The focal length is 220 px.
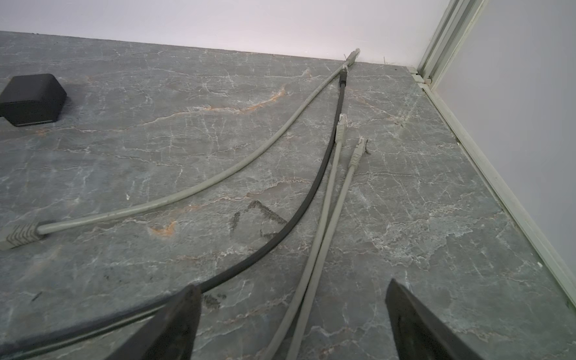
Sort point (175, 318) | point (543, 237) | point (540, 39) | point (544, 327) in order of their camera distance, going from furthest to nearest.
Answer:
point (540, 39) → point (543, 237) → point (544, 327) → point (175, 318)

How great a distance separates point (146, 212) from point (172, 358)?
132mm

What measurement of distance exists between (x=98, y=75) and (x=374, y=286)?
395 mm

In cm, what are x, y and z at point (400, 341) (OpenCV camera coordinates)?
(4.4, 5.9, 8.7)

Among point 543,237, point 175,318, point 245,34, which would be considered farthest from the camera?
point 245,34

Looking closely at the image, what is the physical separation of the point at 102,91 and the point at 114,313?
25.4cm

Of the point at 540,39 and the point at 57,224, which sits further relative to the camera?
the point at 540,39

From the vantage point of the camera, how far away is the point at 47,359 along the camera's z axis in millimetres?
129

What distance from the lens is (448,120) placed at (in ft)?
0.962

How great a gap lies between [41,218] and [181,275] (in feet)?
0.403

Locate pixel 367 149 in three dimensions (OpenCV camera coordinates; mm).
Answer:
(91, -33, 244)

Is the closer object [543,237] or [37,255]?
[37,255]

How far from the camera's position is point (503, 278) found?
0.170 meters

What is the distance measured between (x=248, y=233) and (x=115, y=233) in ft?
0.331

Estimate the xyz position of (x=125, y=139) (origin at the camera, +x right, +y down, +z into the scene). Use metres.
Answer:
(-0.167, -0.040, 0.229)

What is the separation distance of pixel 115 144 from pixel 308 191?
0.654 ft

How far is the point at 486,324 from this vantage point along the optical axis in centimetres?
15.1

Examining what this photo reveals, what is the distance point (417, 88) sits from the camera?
330mm

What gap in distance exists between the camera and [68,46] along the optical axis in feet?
1.092

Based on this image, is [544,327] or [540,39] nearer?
[544,327]

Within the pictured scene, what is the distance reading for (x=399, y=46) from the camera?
38.3 centimetres

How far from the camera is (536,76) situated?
0.237m

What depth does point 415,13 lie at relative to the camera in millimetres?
347
